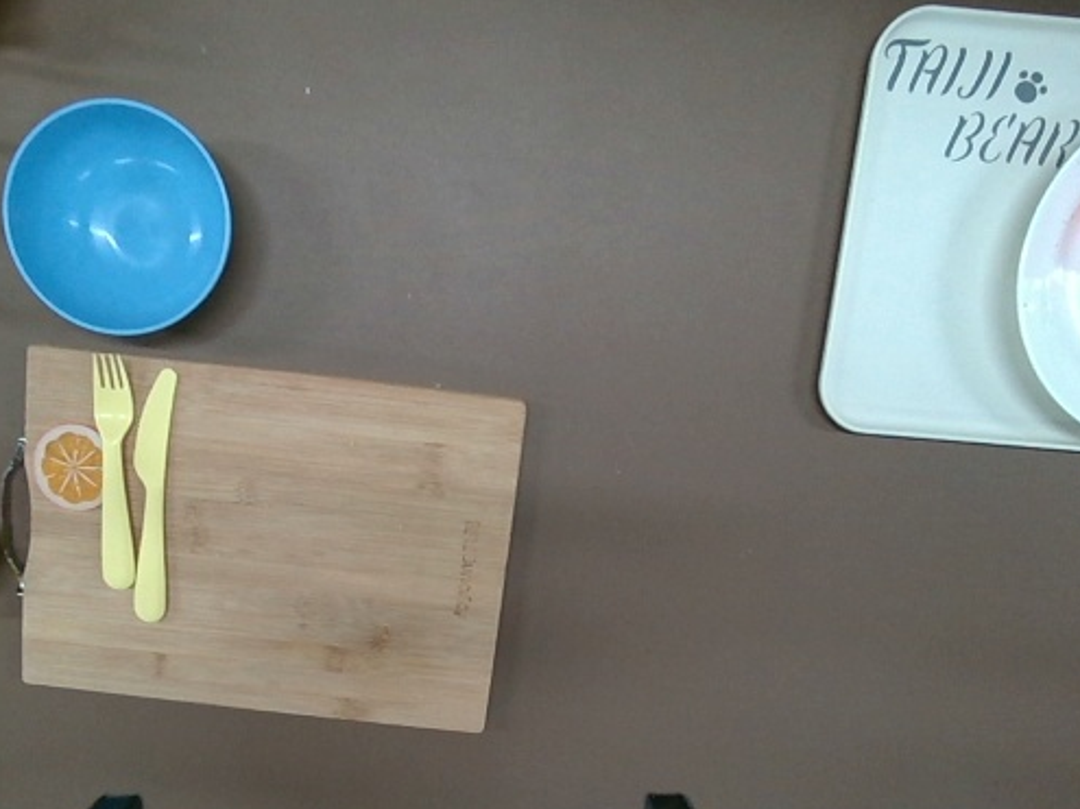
(1) How wide is the orange at [66, 467] from the gripper's point of view?
Solution: 0.048m
